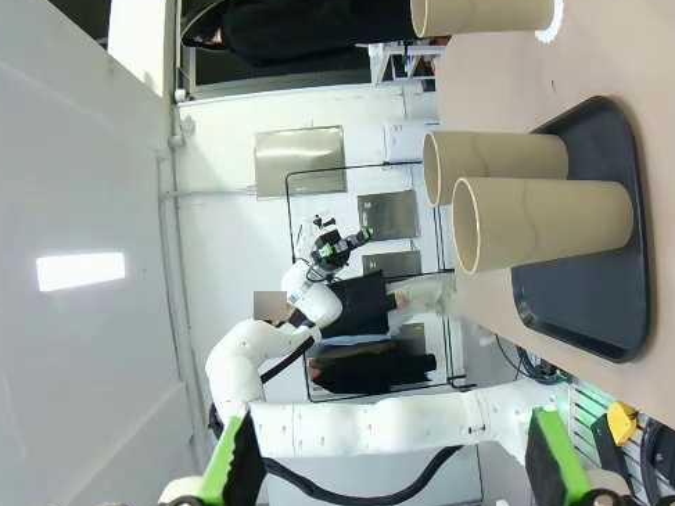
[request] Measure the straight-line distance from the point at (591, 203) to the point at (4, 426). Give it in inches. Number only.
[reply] 97.0
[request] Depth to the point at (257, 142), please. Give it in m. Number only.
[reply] 4.659
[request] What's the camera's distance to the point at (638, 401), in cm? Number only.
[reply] 41.4
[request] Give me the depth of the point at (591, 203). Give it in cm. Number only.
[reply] 40.7
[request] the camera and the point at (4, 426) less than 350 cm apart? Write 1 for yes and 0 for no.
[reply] 1
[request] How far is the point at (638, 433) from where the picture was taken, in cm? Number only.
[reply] 62.3
